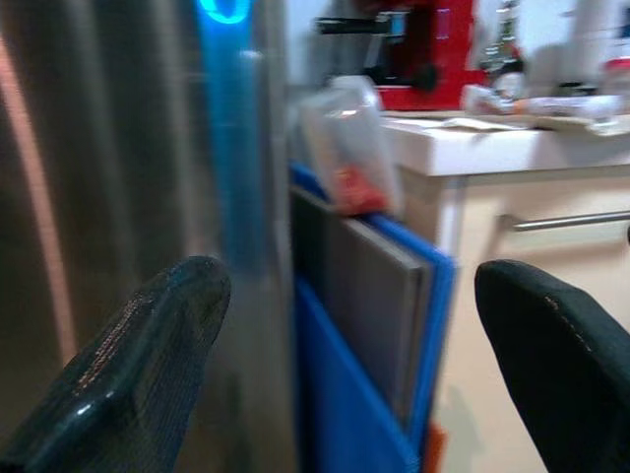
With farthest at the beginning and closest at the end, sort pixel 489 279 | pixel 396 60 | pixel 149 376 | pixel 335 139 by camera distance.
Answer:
pixel 396 60, pixel 335 139, pixel 489 279, pixel 149 376

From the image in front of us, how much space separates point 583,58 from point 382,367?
0.874m

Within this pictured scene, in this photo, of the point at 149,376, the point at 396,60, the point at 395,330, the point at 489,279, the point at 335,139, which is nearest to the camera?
the point at 149,376

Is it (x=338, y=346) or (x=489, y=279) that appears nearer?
(x=489, y=279)

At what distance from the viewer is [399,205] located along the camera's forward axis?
377 mm

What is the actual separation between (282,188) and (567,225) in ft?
1.062

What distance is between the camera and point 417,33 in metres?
0.781

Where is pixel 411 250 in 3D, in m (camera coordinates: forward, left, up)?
(0.307, -0.073, -0.011)

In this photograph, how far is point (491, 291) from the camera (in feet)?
0.310

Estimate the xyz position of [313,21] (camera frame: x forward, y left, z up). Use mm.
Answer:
(856, 7, 464)

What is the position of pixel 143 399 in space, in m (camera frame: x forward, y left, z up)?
(0.060, 0.026, -0.024)

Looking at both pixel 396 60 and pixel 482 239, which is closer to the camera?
pixel 482 239

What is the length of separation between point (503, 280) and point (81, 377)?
0.083 metres

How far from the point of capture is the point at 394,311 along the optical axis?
305 millimetres

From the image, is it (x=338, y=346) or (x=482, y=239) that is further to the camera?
(x=482, y=239)

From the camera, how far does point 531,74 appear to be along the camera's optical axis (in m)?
0.995

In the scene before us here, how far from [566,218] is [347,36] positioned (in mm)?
627

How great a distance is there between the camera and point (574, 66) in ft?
2.823

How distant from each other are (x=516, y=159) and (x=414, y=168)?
10.4 centimetres

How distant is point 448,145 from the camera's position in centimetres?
37.0

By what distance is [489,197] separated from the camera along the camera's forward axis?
16.21 inches

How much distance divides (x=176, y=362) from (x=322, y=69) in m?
0.907

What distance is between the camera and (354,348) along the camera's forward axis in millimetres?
367
